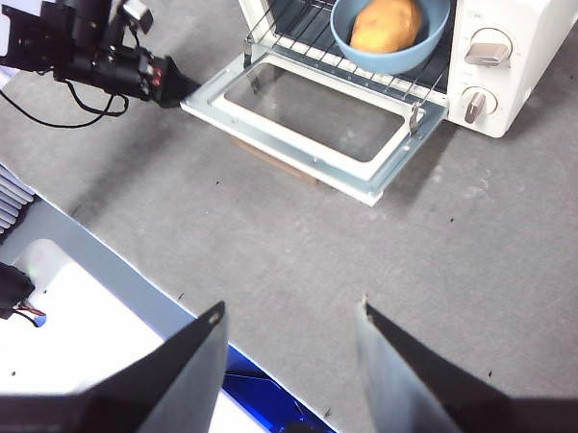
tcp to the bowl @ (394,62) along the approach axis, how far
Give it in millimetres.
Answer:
350 mm.
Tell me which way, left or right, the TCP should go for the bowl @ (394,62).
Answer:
Right.
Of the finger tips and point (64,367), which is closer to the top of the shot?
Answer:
The finger tips.
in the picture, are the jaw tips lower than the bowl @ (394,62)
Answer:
Yes.
